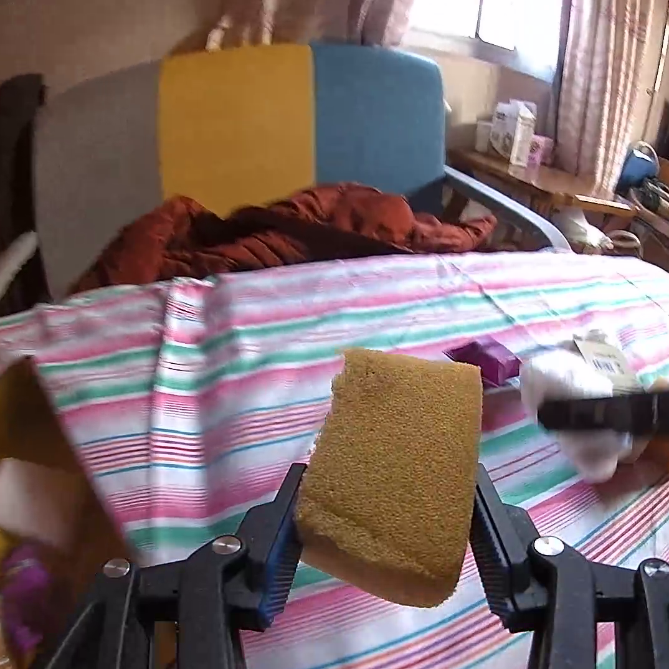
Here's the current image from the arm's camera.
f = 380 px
(1) narrower than 6 centimetres, the sponge?
Solution: yep
(2) I need to know which is nearer the camera, the striped cloth or the sponge.
Solution: the sponge
(3) Based on this photo, what's the distance between the striped cloth at <188, 392> and the sponge at <385, 499> in cm? Write numbers in words.
Solution: twenty-five centimetres
